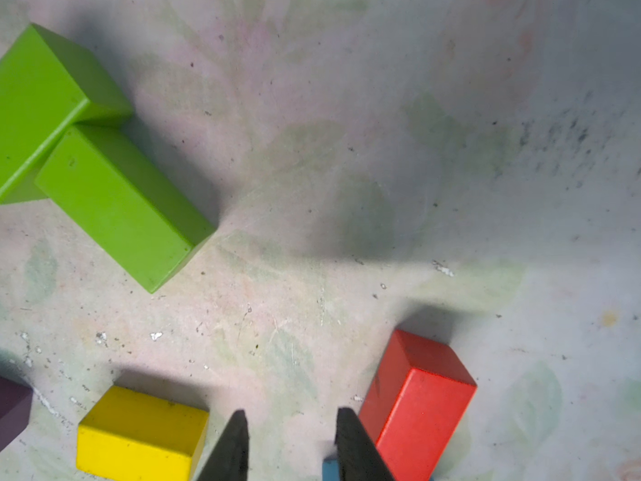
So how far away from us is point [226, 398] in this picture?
About 16.7 centimeters.

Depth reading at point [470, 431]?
The depth is 17.6 centimeters.

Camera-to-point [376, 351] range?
16.2 centimeters or so.

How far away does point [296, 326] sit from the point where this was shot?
Maybe 15.7 centimeters.

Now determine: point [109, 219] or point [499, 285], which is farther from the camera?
My answer is point [499, 285].

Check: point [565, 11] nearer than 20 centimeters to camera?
yep

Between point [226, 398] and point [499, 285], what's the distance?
Looks like 15.1 centimeters.

